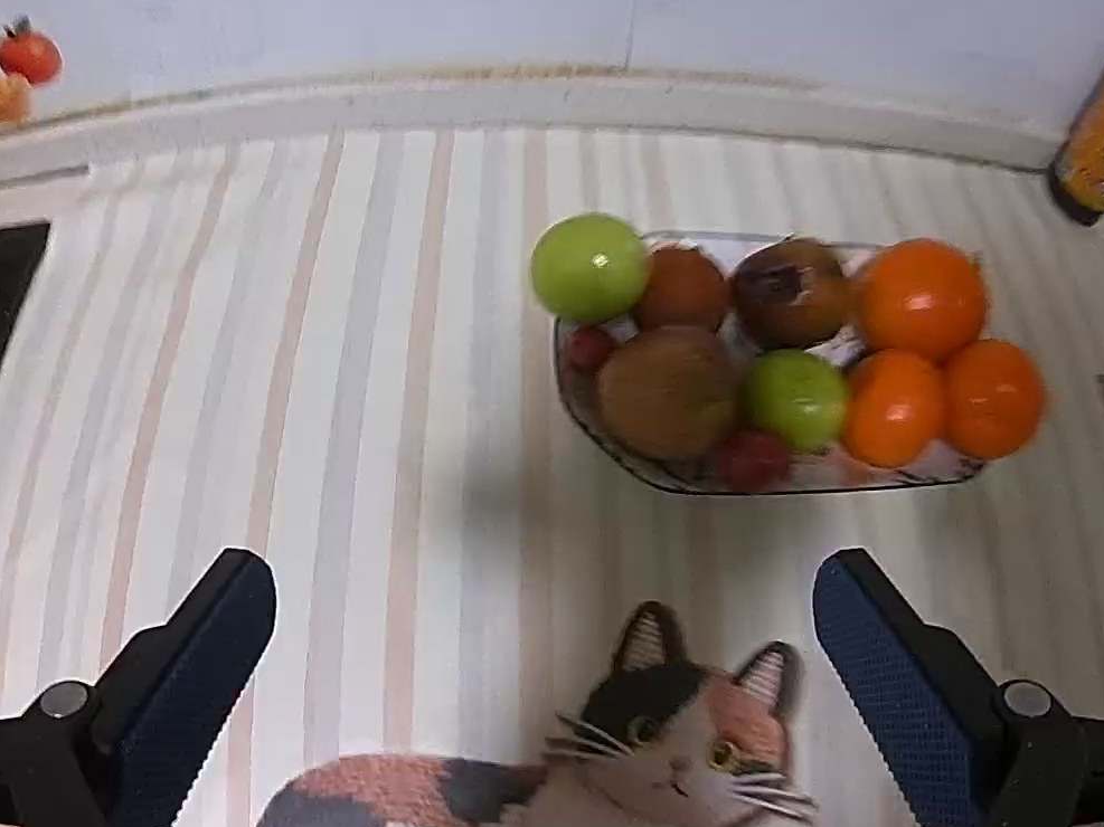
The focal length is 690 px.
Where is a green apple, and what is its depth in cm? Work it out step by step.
Pixel: (587, 266)
Opposite edges: (529, 269), (649, 269)
Span in the image = 649 - 529 = 120 px
Actual span ≈ 5.7 cm
Depth = focal length · actual span / span in the image = 690 · 5.7 / 120 = 32.8 cm
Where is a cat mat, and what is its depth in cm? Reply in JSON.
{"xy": [537, 817], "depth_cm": 26.0}
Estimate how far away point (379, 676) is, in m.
0.292
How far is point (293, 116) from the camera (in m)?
0.449
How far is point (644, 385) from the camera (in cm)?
30.1
